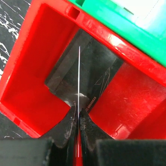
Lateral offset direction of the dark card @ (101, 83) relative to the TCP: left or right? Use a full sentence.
To line up with the dark card @ (101, 83), the gripper must shift right.

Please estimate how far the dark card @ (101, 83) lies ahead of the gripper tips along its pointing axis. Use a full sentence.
The dark card @ (101, 83) lies ahead of the gripper tips, along the gripper axis, by 50mm.

